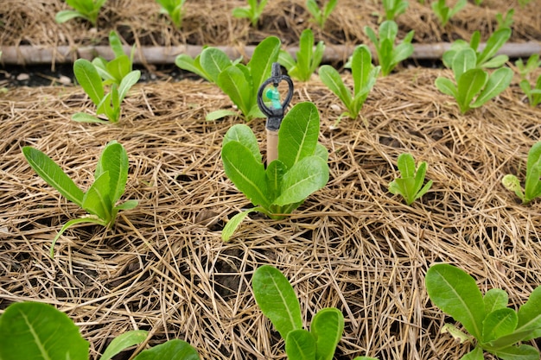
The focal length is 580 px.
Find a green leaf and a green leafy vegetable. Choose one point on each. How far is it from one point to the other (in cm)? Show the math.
Green leaf: pixel (276, 300), depth ≈ 65.1 cm
Green leafy vegetable: pixel (280, 172), depth ≈ 74.8 cm
Difference in the image plane ≈ 14.5 cm
Depth difference = 74.8 − 65.1 = 9.7 cm
Total distance = √(difference in the image plane² + depth difference²) = √(14.5² + 9.7²) = 17.4 cm
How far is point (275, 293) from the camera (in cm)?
65.1
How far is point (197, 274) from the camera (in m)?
0.72
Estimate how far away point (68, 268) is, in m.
0.73
